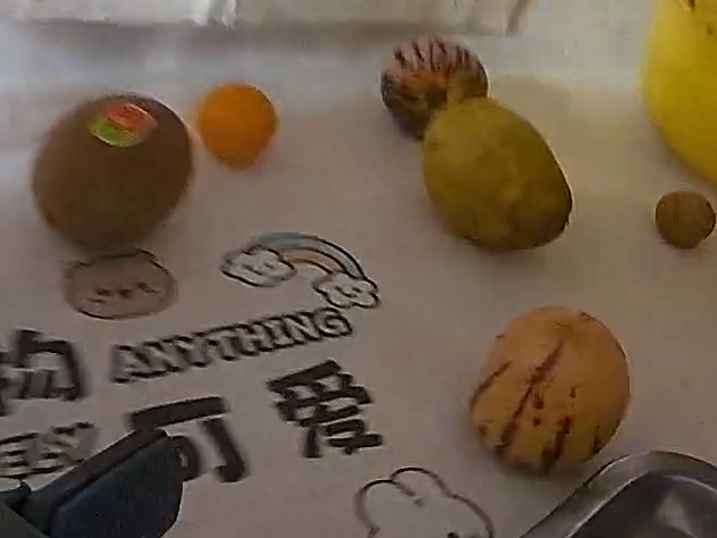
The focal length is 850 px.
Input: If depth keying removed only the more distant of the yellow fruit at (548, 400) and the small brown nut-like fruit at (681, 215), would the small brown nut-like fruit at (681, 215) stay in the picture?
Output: no
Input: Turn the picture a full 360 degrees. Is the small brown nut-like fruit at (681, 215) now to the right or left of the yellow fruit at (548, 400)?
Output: right
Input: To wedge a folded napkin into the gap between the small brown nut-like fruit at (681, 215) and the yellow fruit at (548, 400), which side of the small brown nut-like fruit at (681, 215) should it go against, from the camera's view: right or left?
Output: left
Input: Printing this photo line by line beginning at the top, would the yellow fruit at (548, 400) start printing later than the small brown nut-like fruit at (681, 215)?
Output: yes
